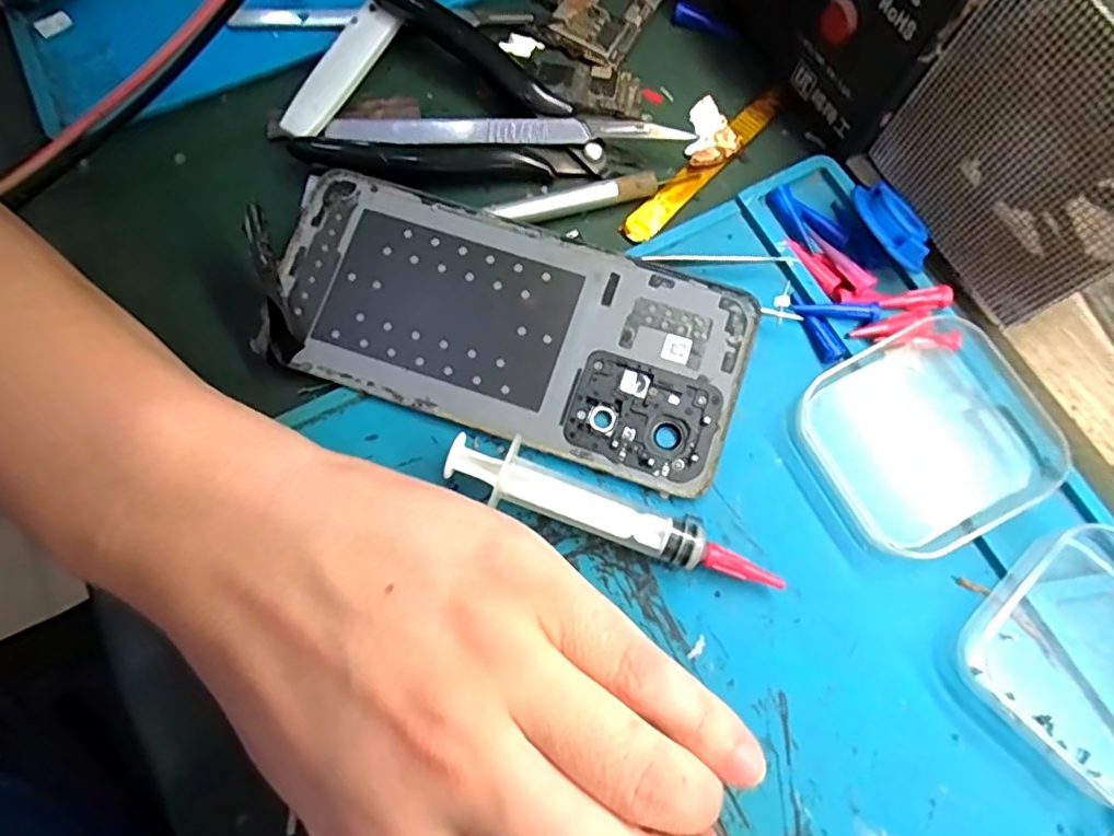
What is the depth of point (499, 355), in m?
0.208
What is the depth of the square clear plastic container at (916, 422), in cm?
20.6
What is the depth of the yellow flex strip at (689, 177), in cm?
23.8
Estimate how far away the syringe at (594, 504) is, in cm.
19.5
